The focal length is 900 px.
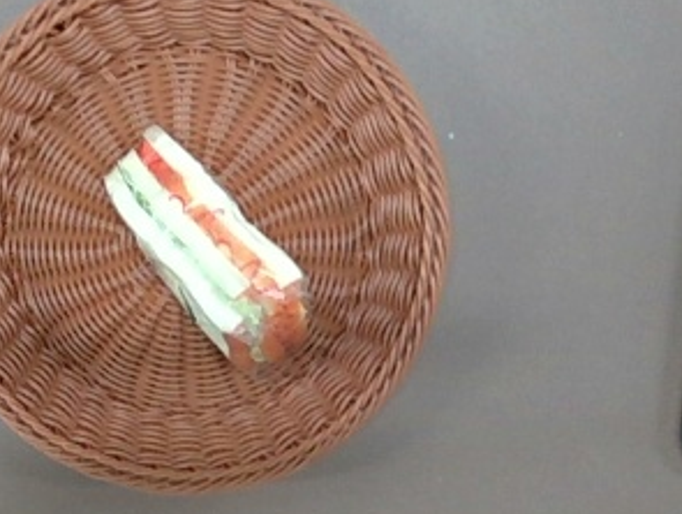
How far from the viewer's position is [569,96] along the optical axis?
56.5 cm

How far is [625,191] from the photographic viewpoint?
576 mm

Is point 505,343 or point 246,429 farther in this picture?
point 505,343

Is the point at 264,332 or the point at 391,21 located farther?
the point at 391,21

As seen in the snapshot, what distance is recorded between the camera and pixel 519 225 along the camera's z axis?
1.873ft

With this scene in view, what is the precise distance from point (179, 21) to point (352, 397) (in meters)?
0.23

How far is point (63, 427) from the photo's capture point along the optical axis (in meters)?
0.51

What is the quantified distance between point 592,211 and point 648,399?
0.413 feet

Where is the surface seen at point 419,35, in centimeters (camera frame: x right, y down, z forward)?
(4.3, -12.6, 55.1)

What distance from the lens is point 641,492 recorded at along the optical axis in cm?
60.1

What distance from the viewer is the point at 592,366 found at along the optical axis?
58.7 centimetres

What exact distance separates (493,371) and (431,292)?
95mm

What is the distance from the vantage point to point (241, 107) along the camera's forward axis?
0.53 m

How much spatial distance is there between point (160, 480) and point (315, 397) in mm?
105

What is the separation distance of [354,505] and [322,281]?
15.3 centimetres

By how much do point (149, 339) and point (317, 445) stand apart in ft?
0.40

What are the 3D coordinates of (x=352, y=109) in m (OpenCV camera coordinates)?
(0.005, -0.081, 0.525)

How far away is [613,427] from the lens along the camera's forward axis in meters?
0.59

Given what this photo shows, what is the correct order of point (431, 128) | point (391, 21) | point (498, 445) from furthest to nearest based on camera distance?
point (498, 445) > point (391, 21) > point (431, 128)

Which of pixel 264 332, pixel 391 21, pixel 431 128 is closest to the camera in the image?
pixel 264 332

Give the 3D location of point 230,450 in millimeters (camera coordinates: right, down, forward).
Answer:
(-66, 115, 525)

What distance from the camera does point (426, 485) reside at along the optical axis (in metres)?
0.58
